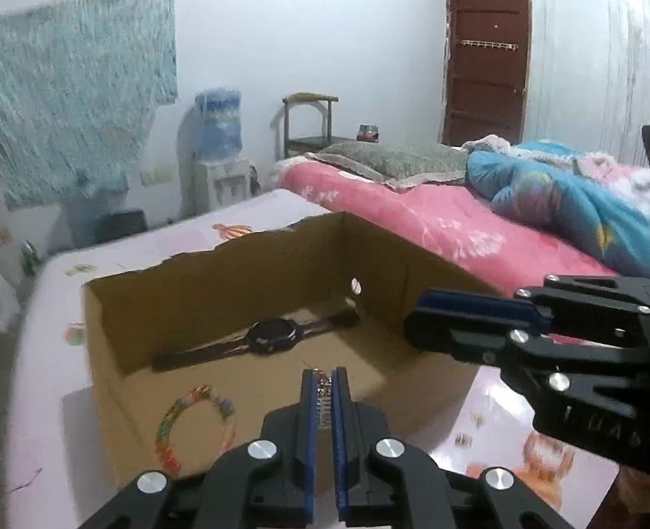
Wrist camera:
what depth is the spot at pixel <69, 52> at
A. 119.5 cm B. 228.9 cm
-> A. 119.5 cm
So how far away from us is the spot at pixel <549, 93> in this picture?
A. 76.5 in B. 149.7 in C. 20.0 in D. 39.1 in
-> A. 76.5 in
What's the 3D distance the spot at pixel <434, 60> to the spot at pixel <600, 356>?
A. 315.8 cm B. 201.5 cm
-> A. 315.8 cm
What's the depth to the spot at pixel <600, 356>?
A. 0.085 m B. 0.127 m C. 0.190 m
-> A. 0.085 m
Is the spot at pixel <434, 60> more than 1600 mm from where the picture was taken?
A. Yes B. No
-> A. Yes
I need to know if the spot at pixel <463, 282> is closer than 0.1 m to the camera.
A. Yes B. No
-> B. No
